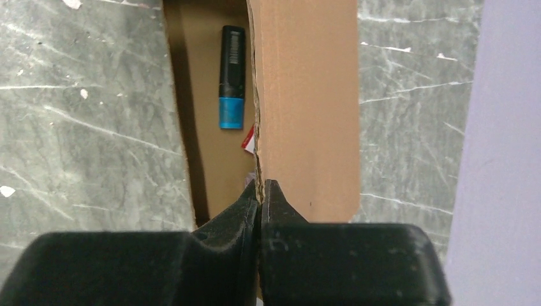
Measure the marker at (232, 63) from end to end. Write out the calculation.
True size: about 10.8 cm
Edges: (230, 129), (234, 26)
Size in pixels = sqrt((234 - 230)^2 + (129 - 26)^2) = 103 px
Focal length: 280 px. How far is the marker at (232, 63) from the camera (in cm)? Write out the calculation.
Distance from the camera = focal length * true size / size in pixels = 280 * 10.8 / 103 = 29.4 cm
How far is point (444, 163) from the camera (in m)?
0.484
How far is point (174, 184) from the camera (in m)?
0.299
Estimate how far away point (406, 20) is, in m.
0.397
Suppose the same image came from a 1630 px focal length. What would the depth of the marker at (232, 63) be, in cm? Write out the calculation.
Distance from the camera = focal length * true size / size in pixels = 1630 * 10.8 / 103 = 170.9 cm
